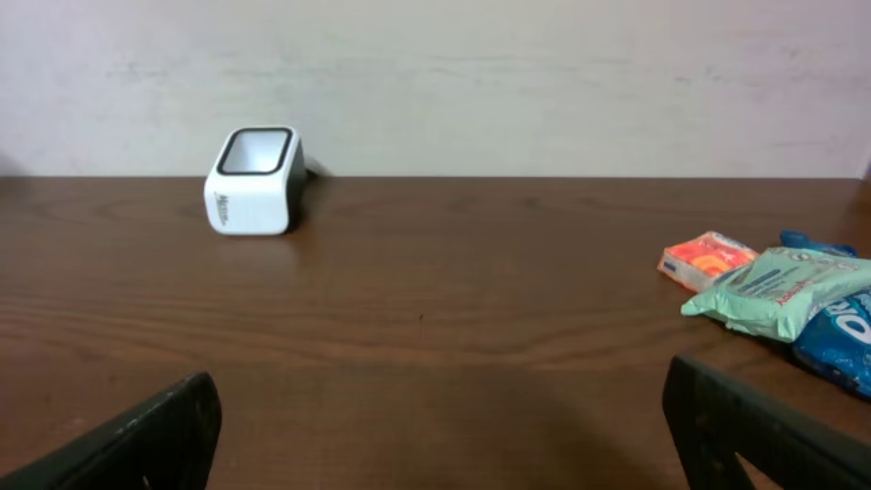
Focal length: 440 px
fingertip-to-blue packet at (833, 342) lateral offset (centimetres; positive means right) ... 27.5
gripper advance to level with the blue packet at (833, 342) (centimetres) ... 17.5
